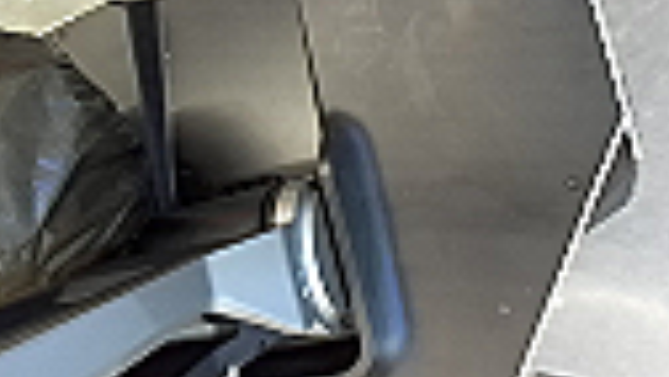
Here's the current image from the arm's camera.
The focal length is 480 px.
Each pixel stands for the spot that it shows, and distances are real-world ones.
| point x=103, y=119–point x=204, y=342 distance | 19.3 cm |
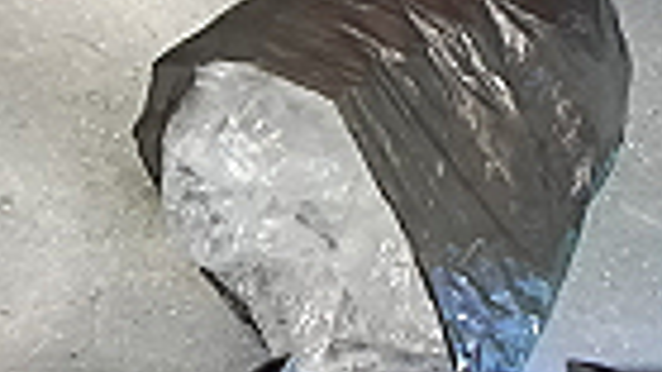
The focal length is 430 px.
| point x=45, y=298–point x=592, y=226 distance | 62.5 cm |
